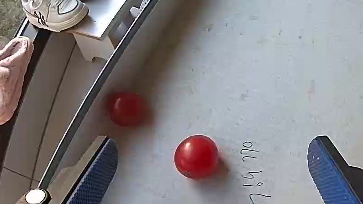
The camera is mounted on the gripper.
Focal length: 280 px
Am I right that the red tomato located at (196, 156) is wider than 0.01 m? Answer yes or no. Yes.
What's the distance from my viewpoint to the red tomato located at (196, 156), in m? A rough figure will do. 0.13 m.
